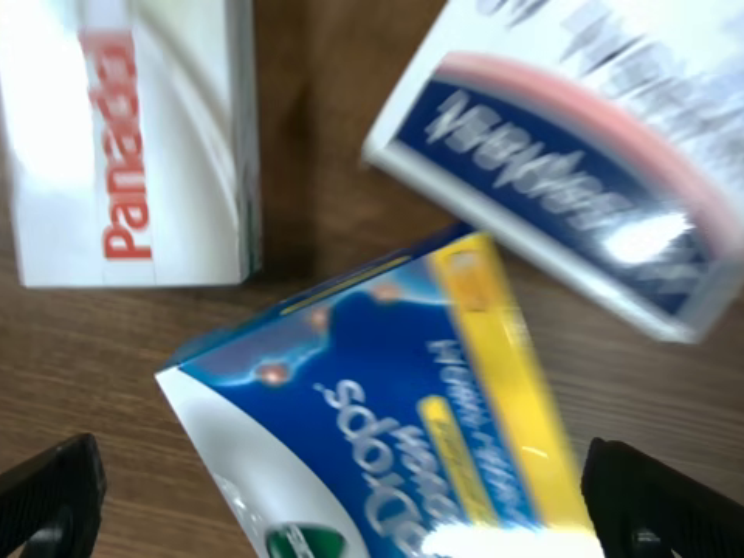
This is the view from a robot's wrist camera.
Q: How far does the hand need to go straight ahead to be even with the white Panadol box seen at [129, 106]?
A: approximately 4.4 cm
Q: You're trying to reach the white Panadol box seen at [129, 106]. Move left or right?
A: left
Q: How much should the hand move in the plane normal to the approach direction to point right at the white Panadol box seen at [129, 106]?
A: left 5.0 cm and up 6.0 cm
